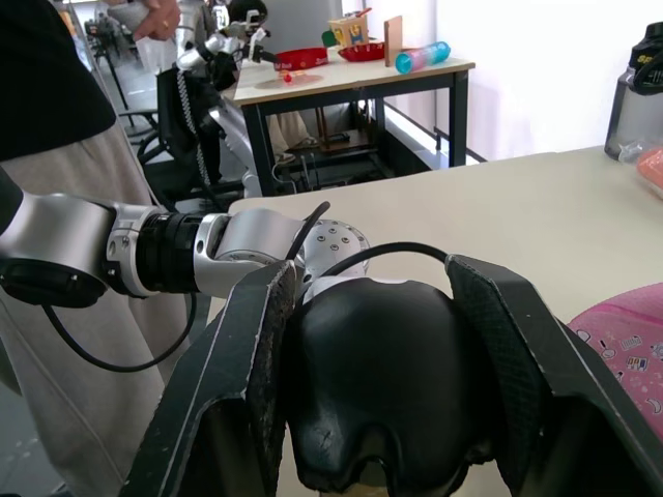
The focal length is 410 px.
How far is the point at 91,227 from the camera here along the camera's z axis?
286mm

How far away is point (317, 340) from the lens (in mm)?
74

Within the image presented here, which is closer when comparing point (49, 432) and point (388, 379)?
point (388, 379)

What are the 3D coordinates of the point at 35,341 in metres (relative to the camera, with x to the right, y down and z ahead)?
(-0.402, 0.129, 0.549)

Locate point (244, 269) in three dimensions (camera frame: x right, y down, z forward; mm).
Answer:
(-58, 16, 273)

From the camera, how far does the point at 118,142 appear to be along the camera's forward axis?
68.9 cm

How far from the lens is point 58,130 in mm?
562

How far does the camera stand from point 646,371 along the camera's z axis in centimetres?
19.0

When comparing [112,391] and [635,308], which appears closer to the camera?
[635,308]

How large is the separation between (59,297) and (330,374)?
0.270 metres

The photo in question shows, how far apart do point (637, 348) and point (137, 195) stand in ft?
2.441

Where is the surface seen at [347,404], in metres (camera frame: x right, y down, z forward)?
(0.003, 0.025, 0.065)

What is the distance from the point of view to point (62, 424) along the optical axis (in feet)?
2.041

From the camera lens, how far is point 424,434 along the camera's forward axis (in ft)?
0.206

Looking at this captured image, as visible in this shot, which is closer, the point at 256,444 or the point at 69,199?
the point at 256,444

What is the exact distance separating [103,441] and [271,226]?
60.0cm

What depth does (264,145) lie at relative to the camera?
135.6cm

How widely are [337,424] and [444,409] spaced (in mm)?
17

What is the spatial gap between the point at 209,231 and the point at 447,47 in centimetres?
139.3

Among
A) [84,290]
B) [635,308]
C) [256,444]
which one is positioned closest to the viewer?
[256,444]

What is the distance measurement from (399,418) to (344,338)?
0.016 m

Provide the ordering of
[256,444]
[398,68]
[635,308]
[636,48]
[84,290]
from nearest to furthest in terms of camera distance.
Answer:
[256,444], [635,308], [84,290], [636,48], [398,68]

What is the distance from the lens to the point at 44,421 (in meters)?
0.616
